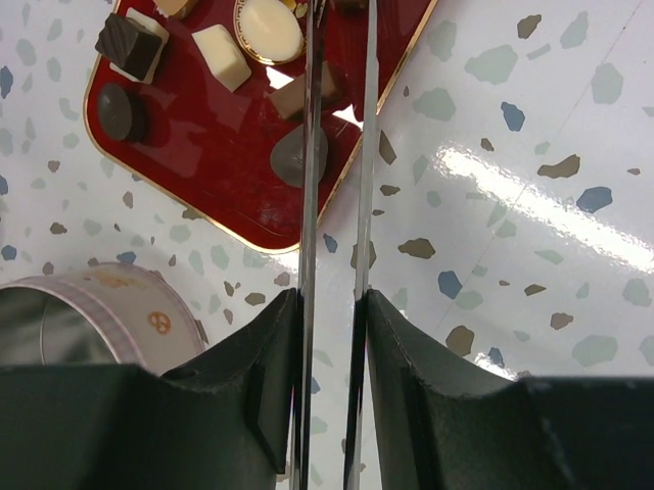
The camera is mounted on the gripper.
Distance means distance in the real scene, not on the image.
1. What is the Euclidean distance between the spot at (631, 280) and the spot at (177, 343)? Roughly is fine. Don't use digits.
twenty-five centimetres
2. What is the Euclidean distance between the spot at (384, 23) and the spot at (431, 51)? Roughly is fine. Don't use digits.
three centimetres
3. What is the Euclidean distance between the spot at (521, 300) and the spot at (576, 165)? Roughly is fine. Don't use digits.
seven centimetres
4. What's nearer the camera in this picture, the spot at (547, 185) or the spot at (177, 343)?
the spot at (547, 185)
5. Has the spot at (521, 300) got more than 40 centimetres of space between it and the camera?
no
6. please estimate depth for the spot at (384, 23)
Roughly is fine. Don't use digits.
twenty-one centimetres
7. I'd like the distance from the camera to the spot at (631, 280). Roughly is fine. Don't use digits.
nineteen centimetres
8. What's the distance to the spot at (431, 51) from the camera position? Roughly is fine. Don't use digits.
twenty-one centimetres
